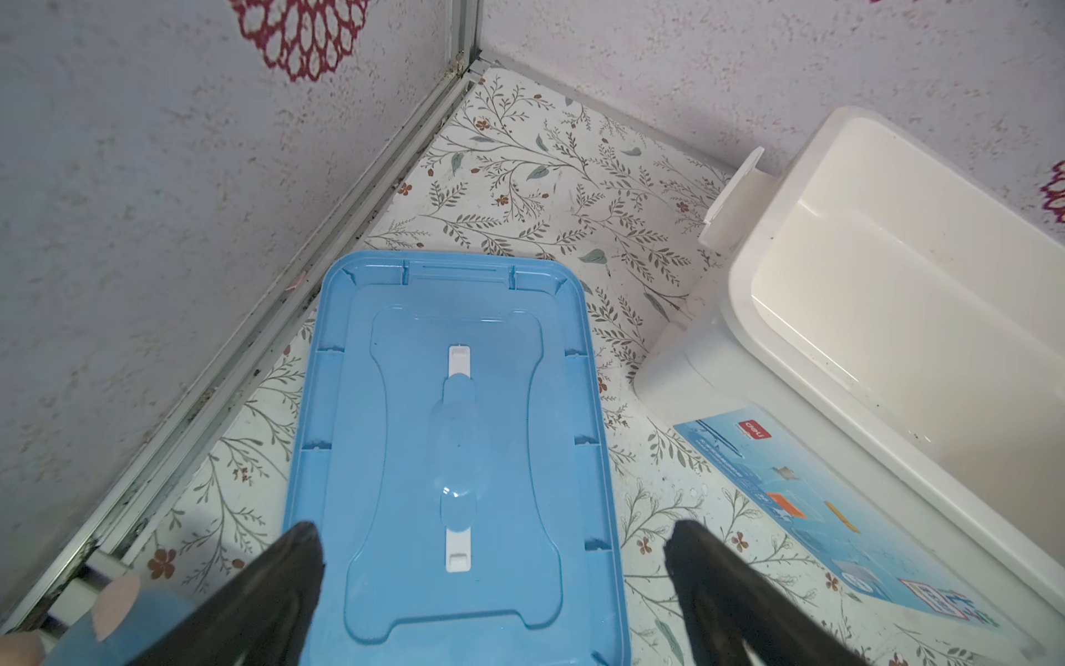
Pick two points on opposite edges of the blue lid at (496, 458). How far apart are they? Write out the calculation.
Physical size ≈ 25.0 cm
Edge pixels: (294, 458), (608, 458)
Size in the image = 608 − 294 = 314 px
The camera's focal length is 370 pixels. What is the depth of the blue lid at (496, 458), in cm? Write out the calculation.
Depth = focal length × physical size ÷ size in the image = 370 × 25.0 ÷ 314 = 29.5 cm
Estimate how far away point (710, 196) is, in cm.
46.5
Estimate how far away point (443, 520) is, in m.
0.28
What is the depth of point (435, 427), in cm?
30.8
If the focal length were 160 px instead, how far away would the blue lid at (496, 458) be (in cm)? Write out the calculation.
Depth = focal length × physical size ÷ size in the image = 160 × 25.0 ÷ 314 = 12.7 cm
